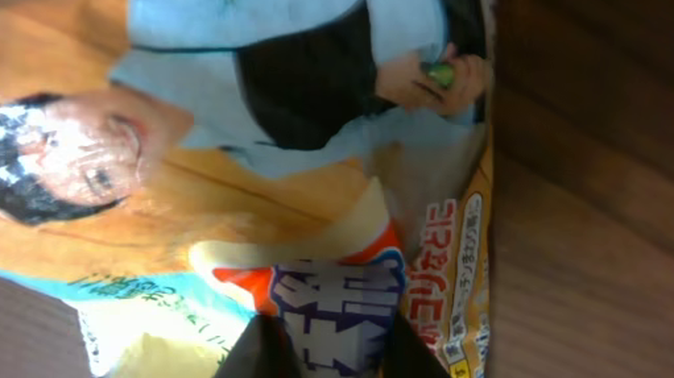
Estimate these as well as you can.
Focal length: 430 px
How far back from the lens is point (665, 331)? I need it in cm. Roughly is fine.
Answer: About 12 cm.
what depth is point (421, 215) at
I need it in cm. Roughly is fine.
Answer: About 8 cm.
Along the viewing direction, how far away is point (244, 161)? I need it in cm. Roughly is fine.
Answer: About 6 cm.
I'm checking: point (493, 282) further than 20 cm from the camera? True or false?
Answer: False.
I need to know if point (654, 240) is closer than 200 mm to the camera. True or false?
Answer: True.
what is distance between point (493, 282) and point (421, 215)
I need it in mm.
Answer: About 48 mm.
